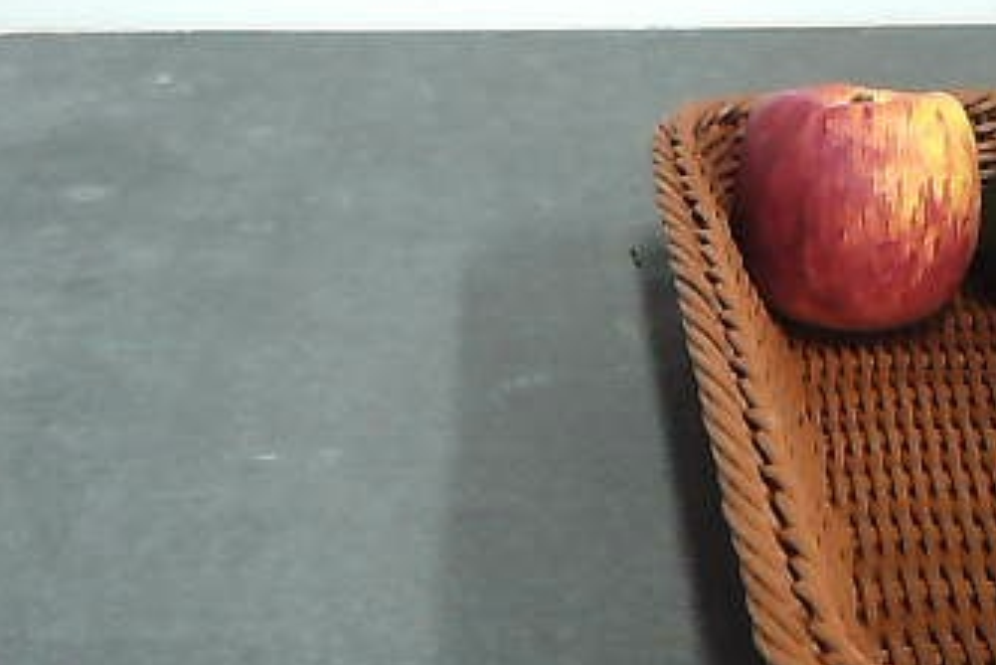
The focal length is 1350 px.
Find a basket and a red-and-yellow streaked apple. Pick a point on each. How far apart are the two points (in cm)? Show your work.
Basket: pixel (899, 472), depth ≈ 34.7 cm
Red-and-yellow streaked apple: pixel (857, 183), depth ≈ 36.7 cm
Difference across the image ≈ 7.8 cm
Depth difference = 36.7 - 34.7 = 2.0 cm
Straight-line distance = √(difference across the image² + depth difference²) = √(7.8² + 2.0²) = 8.1 cm
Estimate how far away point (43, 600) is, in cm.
32.0
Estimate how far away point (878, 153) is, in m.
0.366
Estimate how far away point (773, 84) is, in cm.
63.5
